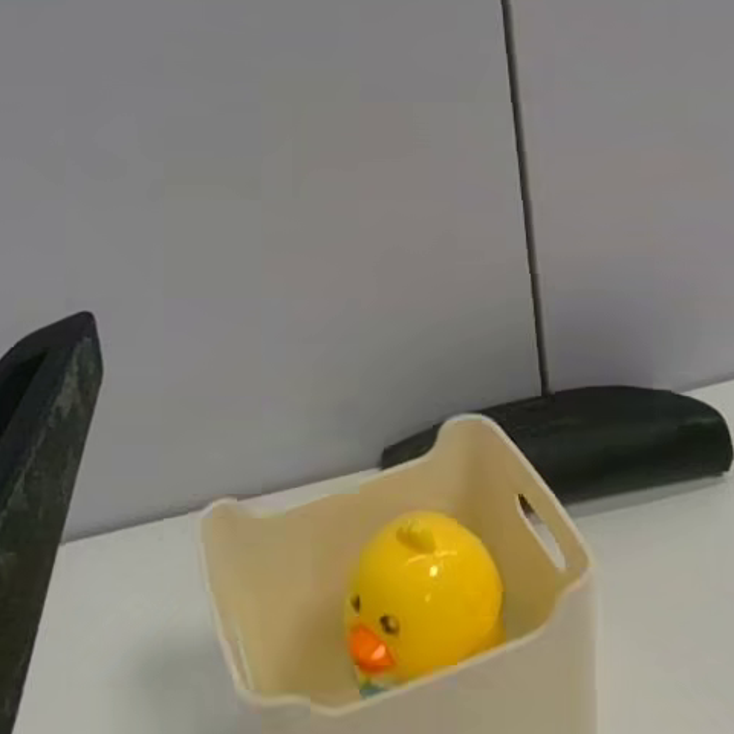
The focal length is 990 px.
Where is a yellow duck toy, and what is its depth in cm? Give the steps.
Pixel: (424, 594)
Endpoints: (345, 620), (495, 567)
Size in pixels = sqrt((495 - 345)**2 + (620 - 567)**2) = 159 px
Real size ~ 5.6 cm
Distance from the camera = focal length * real size / size in pixels = 990 * 5.6 / 159 = 34.9 cm
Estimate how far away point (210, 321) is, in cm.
50.4
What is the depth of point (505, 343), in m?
0.533
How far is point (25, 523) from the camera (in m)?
0.095
